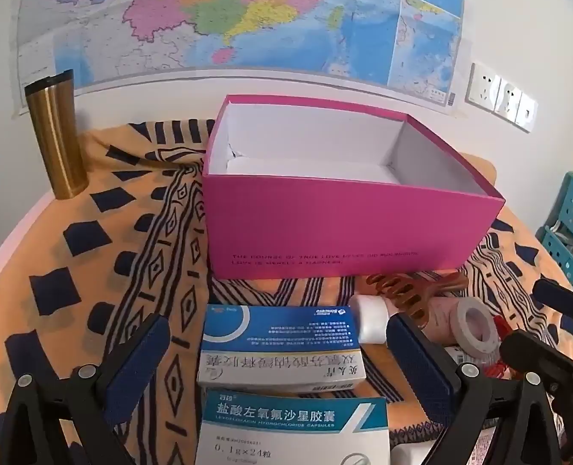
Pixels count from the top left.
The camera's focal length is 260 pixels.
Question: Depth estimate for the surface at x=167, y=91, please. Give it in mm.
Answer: roughly 365mm

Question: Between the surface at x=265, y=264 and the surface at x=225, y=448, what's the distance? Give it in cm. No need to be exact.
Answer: roughly 15cm

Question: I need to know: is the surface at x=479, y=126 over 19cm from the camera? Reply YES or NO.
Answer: YES

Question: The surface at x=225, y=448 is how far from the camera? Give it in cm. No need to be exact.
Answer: roughly 11cm

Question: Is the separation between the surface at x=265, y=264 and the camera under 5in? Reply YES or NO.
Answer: NO

